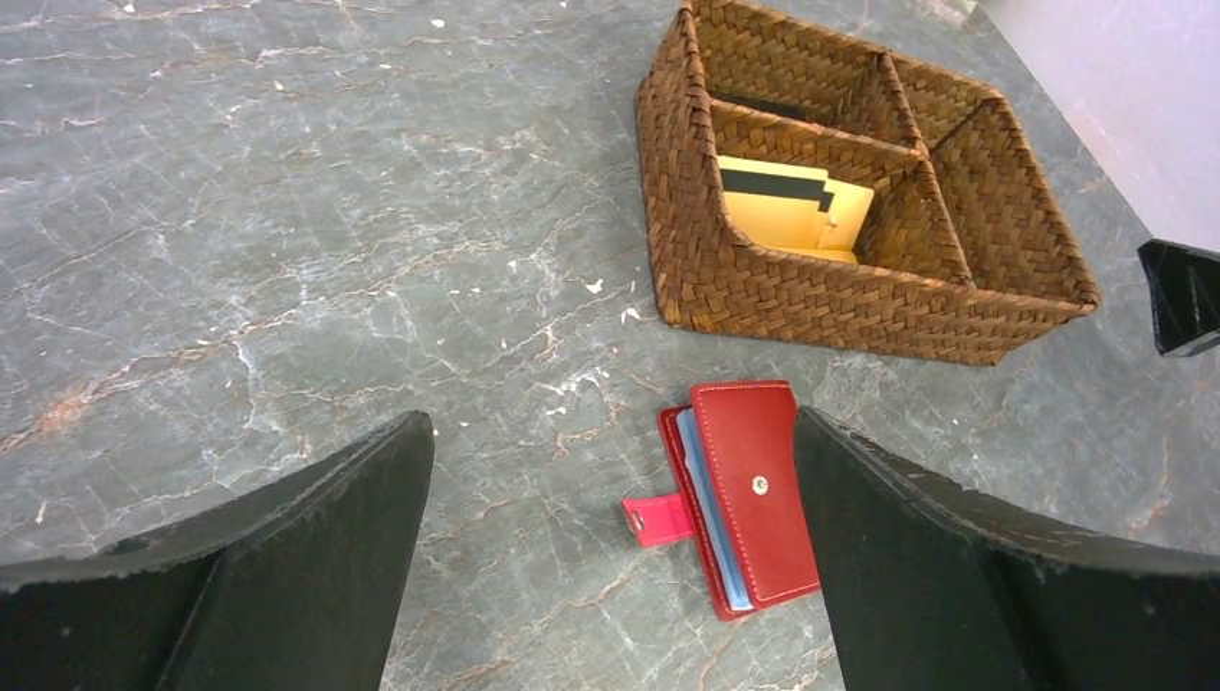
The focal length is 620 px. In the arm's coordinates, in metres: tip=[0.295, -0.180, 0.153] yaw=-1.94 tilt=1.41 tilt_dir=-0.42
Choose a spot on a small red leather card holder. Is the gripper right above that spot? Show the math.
Small red leather card holder: at (743, 409)
Going straight down, the gripper lands at: (507, 546)
Offset right in the picture ≈ 0.107 m
Offset up in the picture ≈ 0.069 m
Picture right, in the arm's axes = (cos(yaw), sin(yaw)) = (cos(-1.94), sin(-1.94)) = (-0.361, -0.933)
Picture up, in the arm's axes = (-sin(yaw), cos(yaw)) = (0.933, -0.361)
Move = offset right × picture right + offset up × picture up = 0.107 × (-0.361, -0.933) + 0.069 × (0.933, -0.361) = (0.026, -0.125) m
Goal = tip + move = (0.295, -0.180) + (0.026, -0.125) = (0.321, -0.305) m
Distance to move = √(0.026² + (-0.125)²) = 0.128 m
Lined up (within 0.02 m)? 0.128 ≥ 0.02, so no
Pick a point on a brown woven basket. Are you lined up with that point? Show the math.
Brown woven basket: at (781, 61)
Going straight down, the gripper lands at: (507, 546)
Offset right in the picture ≈ 0.146 m
Offset up in the picture ≈ 0.313 m
Picture right, in the arm's axes = (cos(yaw), sin(yaw)) = (cos(-1.94), sin(-1.94)) = (-0.361, -0.933)
Picture up, in the arm's axes = (-sin(yaw), cos(yaw)) = (0.933, -0.361)
Move = offset right × picture right + offset up × picture up = 0.146 × (-0.361, -0.933) + 0.313 × (0.933, -0.361) = (0.239, -0.249) m
Goal = tip + move = (0.295, -0.180) + (0.239, -0.249) = (0.534, -0.429) m
Distance to move = √(0.239² + (-0.249)²) = 0.345 m
Lined up (within 0.02 m)? 0.345 ≥ 0.02, so no
